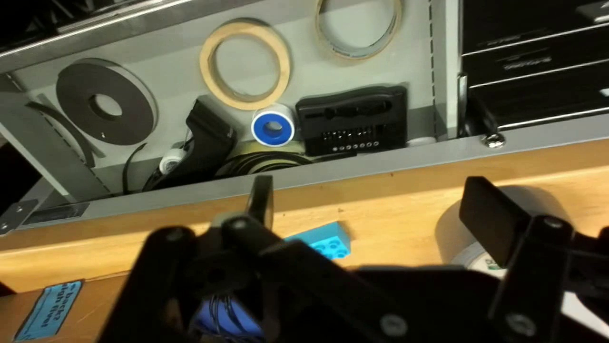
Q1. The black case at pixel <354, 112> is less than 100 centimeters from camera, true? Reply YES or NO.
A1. YES

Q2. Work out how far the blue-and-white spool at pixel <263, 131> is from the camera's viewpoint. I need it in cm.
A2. 48.4

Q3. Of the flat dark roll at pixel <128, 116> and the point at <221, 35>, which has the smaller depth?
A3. point at <221, 35>

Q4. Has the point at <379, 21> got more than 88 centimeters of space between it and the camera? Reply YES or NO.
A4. NO

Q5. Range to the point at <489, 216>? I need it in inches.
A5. 5.4

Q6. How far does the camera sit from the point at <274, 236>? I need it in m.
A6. 0.105

